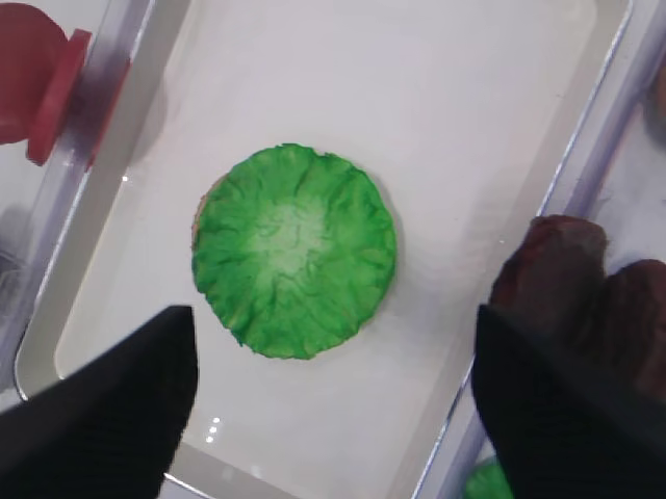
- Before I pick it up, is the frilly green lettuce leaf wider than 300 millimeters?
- No
